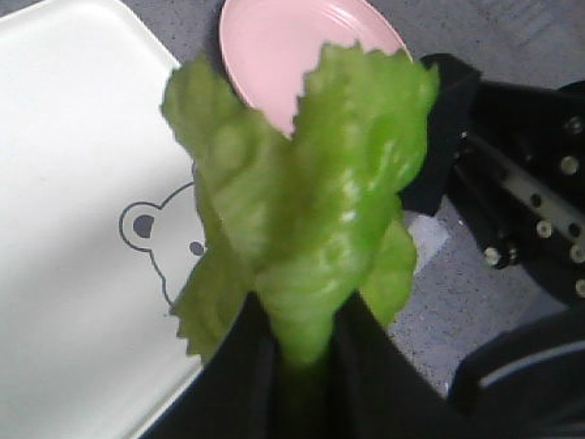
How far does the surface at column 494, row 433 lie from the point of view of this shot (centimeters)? 13.5 cm
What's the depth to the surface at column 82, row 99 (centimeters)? 44.7 cm
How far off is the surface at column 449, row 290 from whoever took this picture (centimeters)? 53.9 cm
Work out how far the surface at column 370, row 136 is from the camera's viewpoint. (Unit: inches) 4.3 in
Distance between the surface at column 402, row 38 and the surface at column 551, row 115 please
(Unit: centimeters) 48.6 cm
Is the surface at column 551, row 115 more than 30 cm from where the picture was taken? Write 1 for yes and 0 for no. 0
